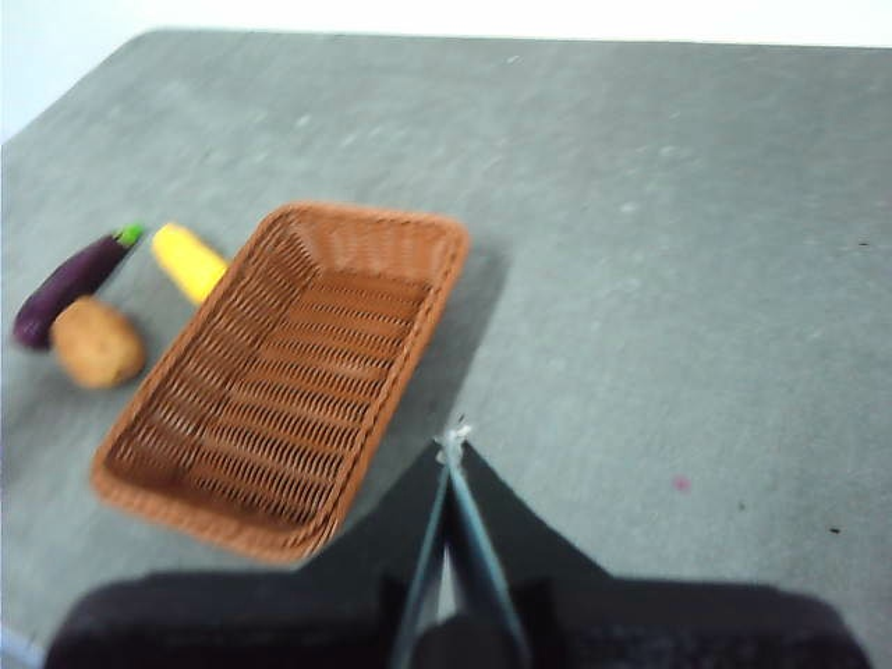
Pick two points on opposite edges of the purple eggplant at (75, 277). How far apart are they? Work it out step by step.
True size ≈ 14.5 cm
Edge pixels: (21, 342), (114, 232)
Size in pixels = √((114 − 21)² + (342 − 232)²) = 144 px
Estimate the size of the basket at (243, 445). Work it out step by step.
True size ≈ 27.6 cm
Edge pixels: (196, 535), (353, 207)
Size in pixels = √((353 − 196)² + (535 − 207)²) = 364 px
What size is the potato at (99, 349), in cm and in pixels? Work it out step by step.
True size ≈ 8.1 cm
Edge pixels: (66, 308), (124, 380)
Size in pixels = √((124 − 66)² + (380 − 308)²) = 92 px
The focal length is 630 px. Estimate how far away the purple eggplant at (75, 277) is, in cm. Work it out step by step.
Distance = focal length × true size / size in pixels = 630 × 14.5 / 144 = 63.4 cm
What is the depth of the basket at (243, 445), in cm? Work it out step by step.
Distance = focal length × true size / size in pixels = 630 × 27.6 / 364 = 47.8 cm
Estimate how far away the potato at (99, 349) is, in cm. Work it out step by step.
Distance = focal length × true size / size in pixels = 630 × 8.1 / 92 = 55.5 cm
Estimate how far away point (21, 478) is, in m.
0.506
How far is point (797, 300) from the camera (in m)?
0.475
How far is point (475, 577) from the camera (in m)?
0.096
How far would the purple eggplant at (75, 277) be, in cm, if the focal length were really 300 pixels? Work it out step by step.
Distance = focal length × true size / size in pixels = 300 × 14.5 / 144 = 30.2 cm
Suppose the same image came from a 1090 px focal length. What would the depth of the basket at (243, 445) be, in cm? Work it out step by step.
Distance = focal length × true size / size in pixels = 1090 × 27.6 / 364 = 82.6 cm
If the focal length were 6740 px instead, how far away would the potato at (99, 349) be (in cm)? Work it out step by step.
Distance = focal length × true size / size in pixels = 6740 × 8.1 / 92 = 593.4 cm
